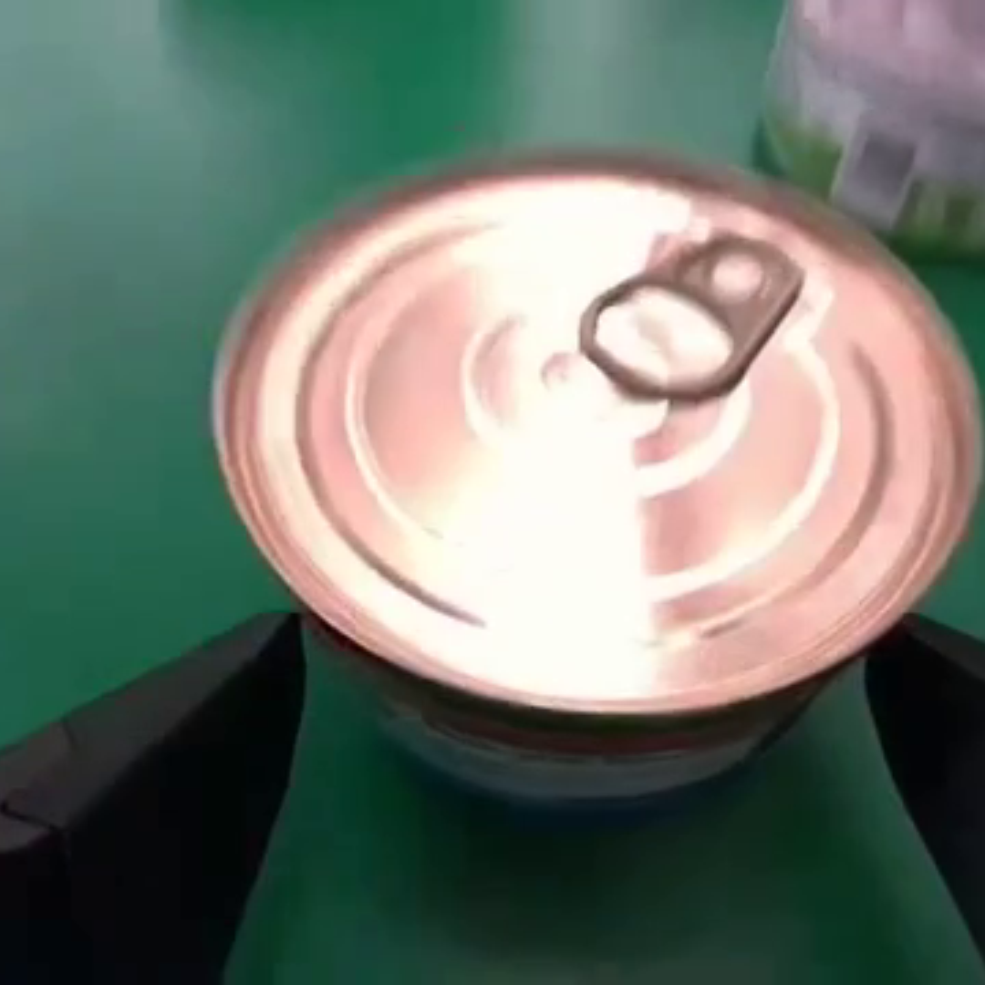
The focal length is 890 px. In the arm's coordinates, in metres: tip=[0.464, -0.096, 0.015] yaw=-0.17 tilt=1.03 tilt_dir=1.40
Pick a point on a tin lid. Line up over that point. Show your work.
Tin lid: pixel (608, 515)
Going straight down, the gripper lands at: (597, 655)
Error right in the image ≈ -0.002 m
Error up in the image ≈ -0.001 m
Image right, in the arm's axes = (cos(yaw), sin(yaw)) = (cos(-0.17), sin(-0.17)) = (0.986, -0.169)
Image up, in the arm's axes = (-sin(yaw), cos(yaw)) = (0.169, 0.986)
Move = error right · image right + error up · image up = -0.002 · (0.986, -0.169) + (-0.001) · (0.169, 0.986) = (-0.002, -0.001) m
Target = tip + move = (0.464, -0.096) + (-0.002, -0.001) = (0.462, -0.097) m
Length of the move = √((-0.002)² + (-0.001)²) = 0.002 m
Lined up to begin with (within 0.02 m)? 0.002 < 0.02, so yes
